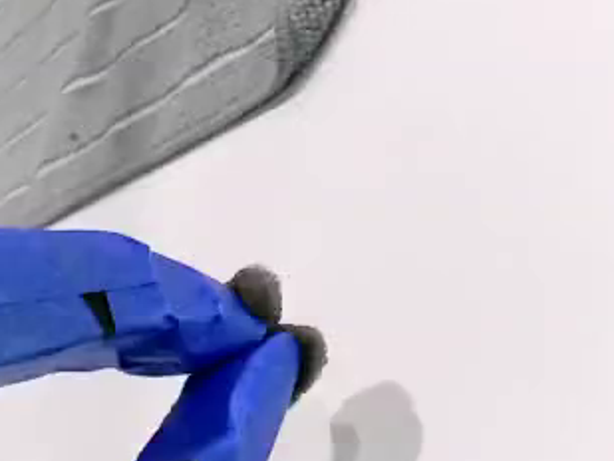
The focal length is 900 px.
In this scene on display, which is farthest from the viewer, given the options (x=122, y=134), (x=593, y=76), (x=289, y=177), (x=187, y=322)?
(x=122, y=134)

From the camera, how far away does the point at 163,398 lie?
0.692 feet

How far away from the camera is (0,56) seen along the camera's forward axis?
0.356 meters

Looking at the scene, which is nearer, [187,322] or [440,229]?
[187,322]

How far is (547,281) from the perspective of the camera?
14.3 centimetres

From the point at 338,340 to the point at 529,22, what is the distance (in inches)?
2.74

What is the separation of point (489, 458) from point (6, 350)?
0.279ft

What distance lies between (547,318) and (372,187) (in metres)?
0.051

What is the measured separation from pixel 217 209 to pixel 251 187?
0.041ft

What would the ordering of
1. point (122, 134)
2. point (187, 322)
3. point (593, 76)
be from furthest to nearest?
point (122, 134) > point (593, 76) > point (187, 322)

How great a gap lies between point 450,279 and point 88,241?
7.6 cm

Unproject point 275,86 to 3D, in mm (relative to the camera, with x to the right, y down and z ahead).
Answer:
(-7, -34, 214)

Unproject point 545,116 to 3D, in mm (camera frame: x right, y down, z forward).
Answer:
(41, -20, 152)

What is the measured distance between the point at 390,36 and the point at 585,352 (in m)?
0.083

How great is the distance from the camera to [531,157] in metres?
0.152

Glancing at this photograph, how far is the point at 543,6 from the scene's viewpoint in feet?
0.522

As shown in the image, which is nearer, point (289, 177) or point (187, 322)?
point (187, 322)

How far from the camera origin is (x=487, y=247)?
6.06 inches

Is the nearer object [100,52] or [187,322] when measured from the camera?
[187,322]

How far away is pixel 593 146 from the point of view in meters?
0.144

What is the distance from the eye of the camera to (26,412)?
25.8cm

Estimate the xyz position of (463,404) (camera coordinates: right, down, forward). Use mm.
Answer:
(26, 29, 149)

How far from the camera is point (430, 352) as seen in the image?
0.158 m
